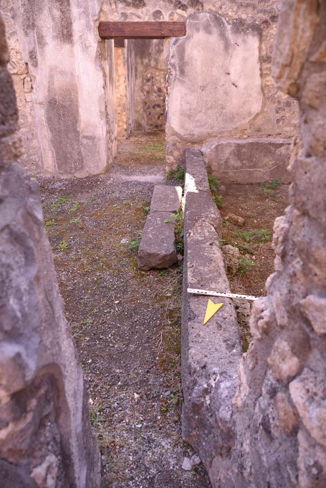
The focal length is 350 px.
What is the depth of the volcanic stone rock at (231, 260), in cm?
327.7
